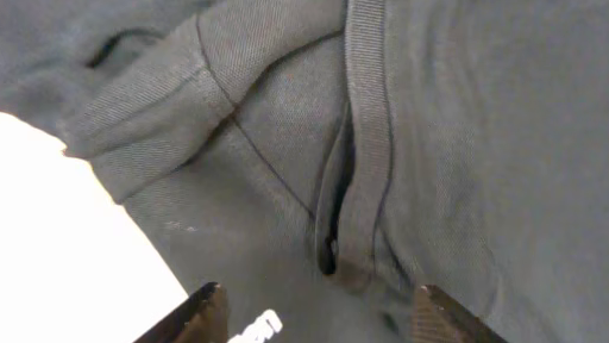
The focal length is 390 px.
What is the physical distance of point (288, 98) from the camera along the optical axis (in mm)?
170

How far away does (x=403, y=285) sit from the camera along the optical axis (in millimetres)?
160

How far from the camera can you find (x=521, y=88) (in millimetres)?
173

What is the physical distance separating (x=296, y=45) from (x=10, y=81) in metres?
0.12

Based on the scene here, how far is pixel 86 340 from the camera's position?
0.17 m

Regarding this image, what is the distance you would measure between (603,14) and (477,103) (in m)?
0.08

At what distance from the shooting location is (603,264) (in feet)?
0.55

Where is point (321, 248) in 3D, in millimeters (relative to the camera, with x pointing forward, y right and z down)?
(164, 7, 32)

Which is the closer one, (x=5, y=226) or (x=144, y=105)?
(x=144, y=105)

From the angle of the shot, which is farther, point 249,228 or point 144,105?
point 249,228

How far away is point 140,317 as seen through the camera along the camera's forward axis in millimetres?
171

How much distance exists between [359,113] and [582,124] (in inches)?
4.23

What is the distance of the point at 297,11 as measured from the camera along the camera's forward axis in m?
0.14

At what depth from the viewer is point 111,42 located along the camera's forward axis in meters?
0.17

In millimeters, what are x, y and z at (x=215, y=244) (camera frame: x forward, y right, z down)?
(170, -38, 32)

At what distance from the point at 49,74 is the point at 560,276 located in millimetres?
235

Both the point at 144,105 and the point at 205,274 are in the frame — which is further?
the point at 205,274

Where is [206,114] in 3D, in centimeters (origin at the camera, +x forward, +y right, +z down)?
(13.5, -3.4, -2.0)

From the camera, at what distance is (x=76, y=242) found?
0.570 ft

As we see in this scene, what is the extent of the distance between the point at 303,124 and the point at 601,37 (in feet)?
0.48

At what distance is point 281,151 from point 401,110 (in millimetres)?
55
